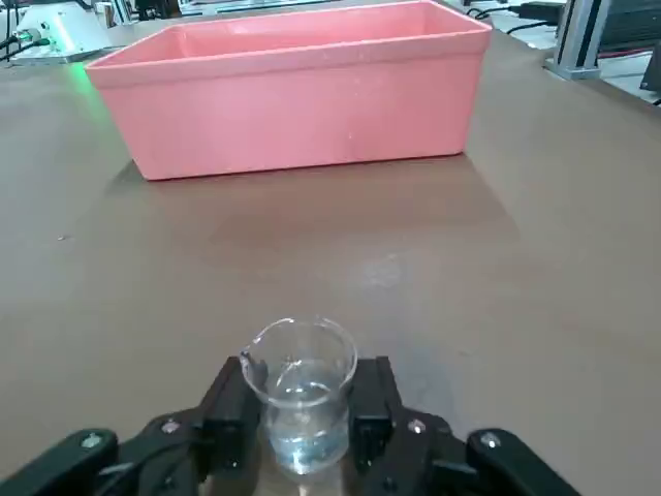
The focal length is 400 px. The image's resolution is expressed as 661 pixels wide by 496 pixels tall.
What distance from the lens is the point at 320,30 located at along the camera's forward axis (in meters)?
0.50

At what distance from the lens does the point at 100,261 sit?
0.904 feet

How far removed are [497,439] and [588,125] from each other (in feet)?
1.35

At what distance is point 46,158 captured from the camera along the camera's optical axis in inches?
17.58

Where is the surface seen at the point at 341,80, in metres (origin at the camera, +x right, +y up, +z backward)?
(0.006, 0.136, -0.315)

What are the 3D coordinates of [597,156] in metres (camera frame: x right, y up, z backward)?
(0.229, 0.083, -0.343)

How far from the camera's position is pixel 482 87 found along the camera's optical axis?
0.53 metres

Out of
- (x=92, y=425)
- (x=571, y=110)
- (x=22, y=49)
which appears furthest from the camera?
(x=22, y=49)

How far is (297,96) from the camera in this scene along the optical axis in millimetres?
323

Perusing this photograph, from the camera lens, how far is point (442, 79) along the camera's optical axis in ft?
1.04

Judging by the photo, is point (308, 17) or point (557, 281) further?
point (308, 17)

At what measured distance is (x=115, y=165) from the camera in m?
0.41

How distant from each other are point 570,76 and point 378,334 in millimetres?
511

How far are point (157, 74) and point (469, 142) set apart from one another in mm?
283

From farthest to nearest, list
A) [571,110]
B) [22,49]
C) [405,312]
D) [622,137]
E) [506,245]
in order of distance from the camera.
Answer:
1. [22,49]
2. [571,110]
3. [622,137]
4. [506,245]
5. [405,312]

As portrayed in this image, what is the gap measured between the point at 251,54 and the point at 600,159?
0.30m

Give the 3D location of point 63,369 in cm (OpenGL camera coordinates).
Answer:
(-13.8, -6.0, -20.2)

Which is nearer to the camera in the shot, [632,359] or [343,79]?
[632,359]

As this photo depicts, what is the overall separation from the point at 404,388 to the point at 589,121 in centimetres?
38.1

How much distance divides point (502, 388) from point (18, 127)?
2.227 ft

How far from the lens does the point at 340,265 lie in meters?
0.25

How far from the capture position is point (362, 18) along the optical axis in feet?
1.61

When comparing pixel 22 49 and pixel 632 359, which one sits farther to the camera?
pixel 22 49
